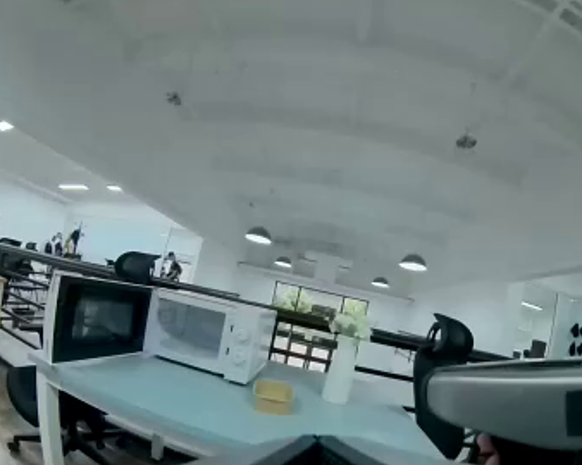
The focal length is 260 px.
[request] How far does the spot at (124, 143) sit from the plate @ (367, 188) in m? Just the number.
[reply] No plate visible.
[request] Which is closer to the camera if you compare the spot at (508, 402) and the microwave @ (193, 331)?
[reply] spot at (508, 402)
